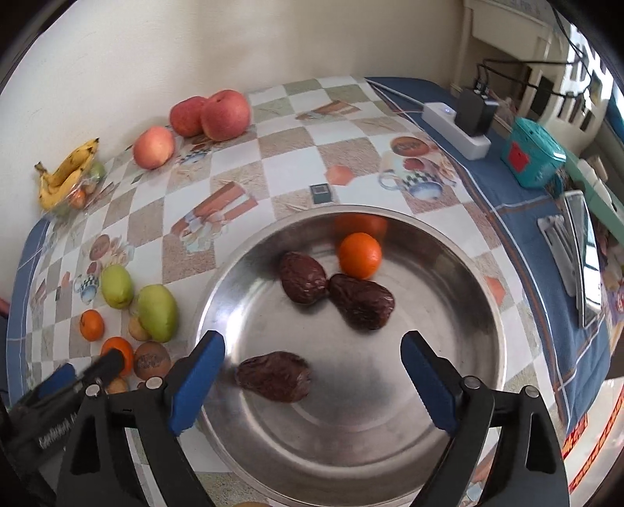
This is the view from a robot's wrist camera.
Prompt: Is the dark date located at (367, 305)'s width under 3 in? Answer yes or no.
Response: Yes

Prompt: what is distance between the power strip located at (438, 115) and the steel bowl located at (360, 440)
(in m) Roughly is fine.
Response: Around 0.41 m, point to point.

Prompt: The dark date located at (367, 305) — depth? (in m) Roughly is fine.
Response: Estimated at 0.16 m.

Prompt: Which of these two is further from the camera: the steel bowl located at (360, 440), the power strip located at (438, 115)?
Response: My answer is the power strip.

